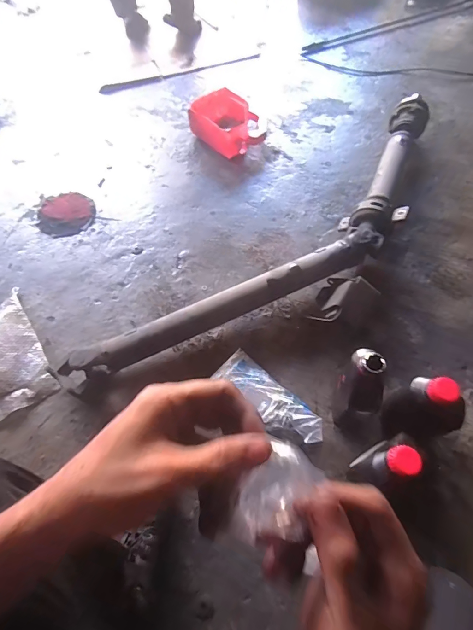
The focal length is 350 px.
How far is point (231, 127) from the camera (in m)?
1.214
